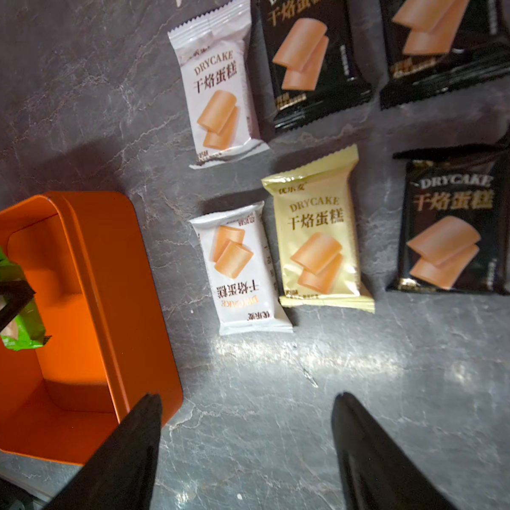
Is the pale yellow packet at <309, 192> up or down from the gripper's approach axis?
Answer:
up
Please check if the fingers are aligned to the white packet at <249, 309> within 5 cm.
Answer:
yes
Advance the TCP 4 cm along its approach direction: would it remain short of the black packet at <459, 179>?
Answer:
yes
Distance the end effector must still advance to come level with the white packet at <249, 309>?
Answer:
around 9.2 cm
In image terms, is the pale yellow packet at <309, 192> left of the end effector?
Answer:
no
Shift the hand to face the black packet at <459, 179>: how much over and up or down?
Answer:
right by 9.8 cm / up by 5.6 cm
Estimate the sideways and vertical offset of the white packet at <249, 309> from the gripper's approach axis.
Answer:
right by 0.3 cm / down by 2.9 cm
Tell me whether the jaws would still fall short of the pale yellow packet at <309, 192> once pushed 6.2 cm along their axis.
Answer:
yes
